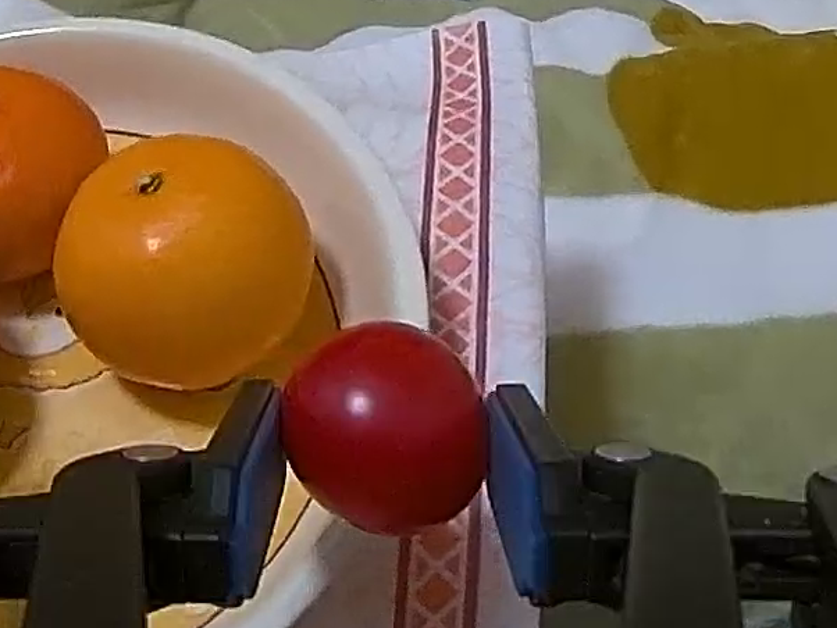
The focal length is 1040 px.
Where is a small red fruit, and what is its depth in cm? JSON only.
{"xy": [381, 420], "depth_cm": 13.3}
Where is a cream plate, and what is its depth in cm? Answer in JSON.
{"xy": [50, 407], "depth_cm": 23.6}
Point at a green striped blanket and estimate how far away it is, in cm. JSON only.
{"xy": [822, 238], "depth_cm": 38.3}
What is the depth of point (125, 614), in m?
0.070
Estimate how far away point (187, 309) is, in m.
0.211
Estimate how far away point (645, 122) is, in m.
0.452
